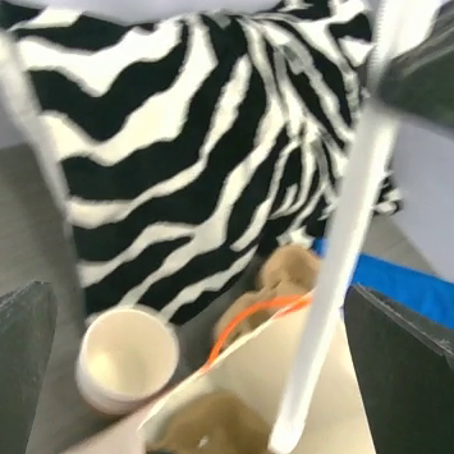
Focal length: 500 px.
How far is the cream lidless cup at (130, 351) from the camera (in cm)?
45.5
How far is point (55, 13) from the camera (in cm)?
55.1
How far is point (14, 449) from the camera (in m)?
0.118
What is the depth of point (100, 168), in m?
0.527
